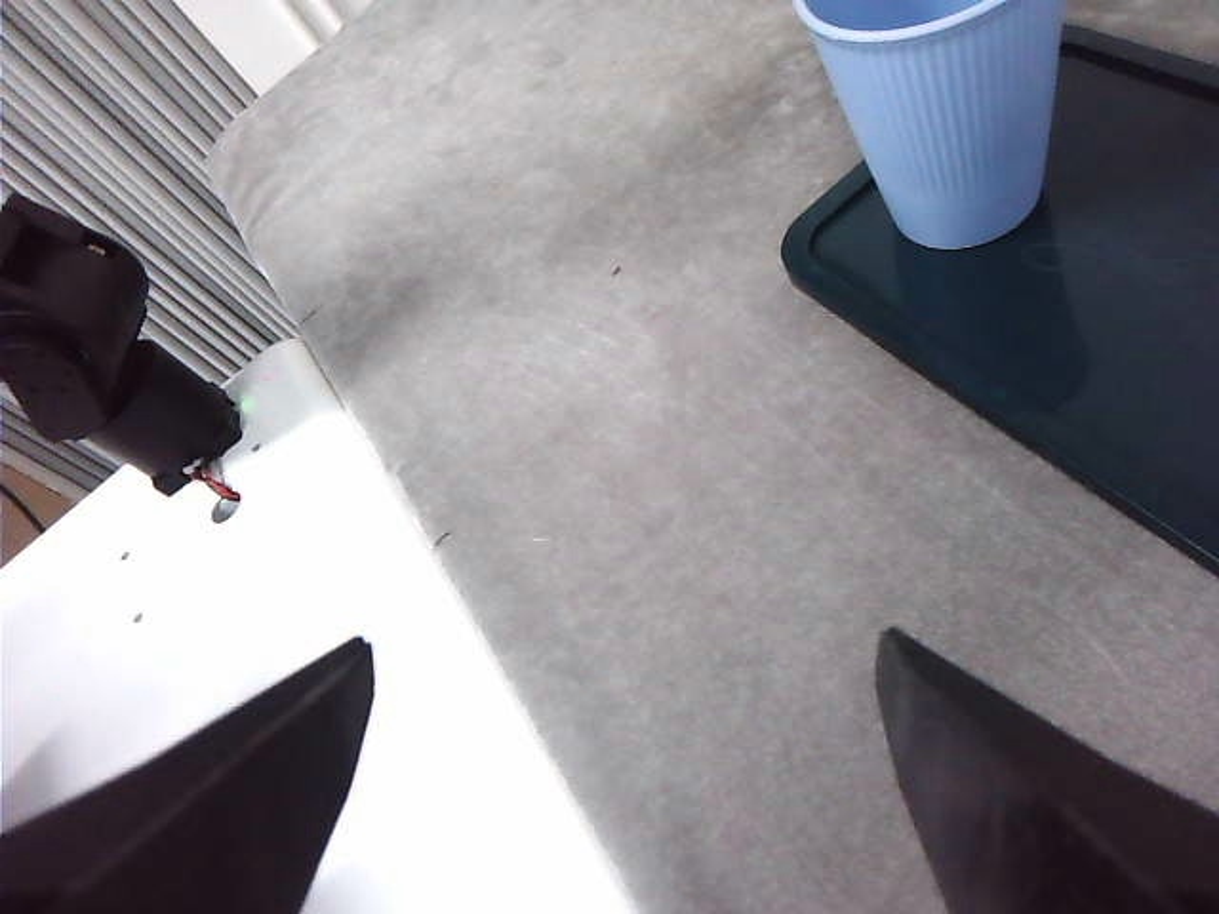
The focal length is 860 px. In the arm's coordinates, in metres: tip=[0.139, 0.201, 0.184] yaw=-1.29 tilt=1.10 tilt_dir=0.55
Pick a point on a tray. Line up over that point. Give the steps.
Tray: pixel (1069, 328)
Spot straight below the gripper: (892, 894)
Gap right in the picture ≈ 0.095 m
Gap up in the picture ≈ 0.171 m
Picture right, in the arm's axes = (cos(yaw), sin(yaw)) = (cos(-1.29), sin(-1.29)) = (0.277, -0.961)
Picture up, in the arm's axes = (-sin(yaw), cos(yaw)) = (0.961, 0.277)
Move = gap right × picture right + gap up × picture up = 0.095 × (0.277, -0.961) + 0.171 × (0.961, 0.277) = (0.191, -0.044) m
Target = tip + move = (0.139, 0.201) + (0.191, -0.044) = (0.330, 0.157) m
Length of the move = √(0.191² + (-0.044)²) = 0.196 m
Lined up already (within 0.02 m)? 0.196 ≥ 0.02, so no
